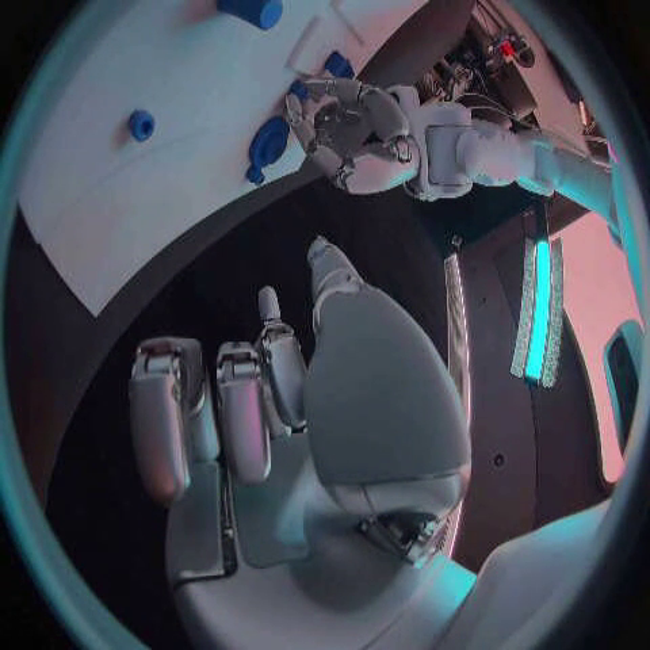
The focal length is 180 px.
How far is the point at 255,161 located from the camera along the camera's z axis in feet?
0.586

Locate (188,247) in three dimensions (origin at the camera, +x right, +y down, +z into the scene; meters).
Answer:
(-0.195, -0.093, 0.220)

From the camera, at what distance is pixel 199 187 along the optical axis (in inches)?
5.70

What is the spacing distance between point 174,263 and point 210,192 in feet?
0.346

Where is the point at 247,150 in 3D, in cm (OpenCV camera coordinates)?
(-8.5, -16.2, 16.4)

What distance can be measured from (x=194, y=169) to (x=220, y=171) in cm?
3.8

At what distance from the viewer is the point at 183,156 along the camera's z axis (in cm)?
10.0

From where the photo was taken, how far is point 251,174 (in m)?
0.197

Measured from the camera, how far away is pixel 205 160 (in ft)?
0.410

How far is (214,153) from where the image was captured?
129 mm

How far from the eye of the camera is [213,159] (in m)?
0.133

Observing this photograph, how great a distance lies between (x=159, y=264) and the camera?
175 millimetres

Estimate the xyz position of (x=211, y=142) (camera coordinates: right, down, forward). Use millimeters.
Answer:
(-98, -133, 116)

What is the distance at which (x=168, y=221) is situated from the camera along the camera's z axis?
0.441 ft
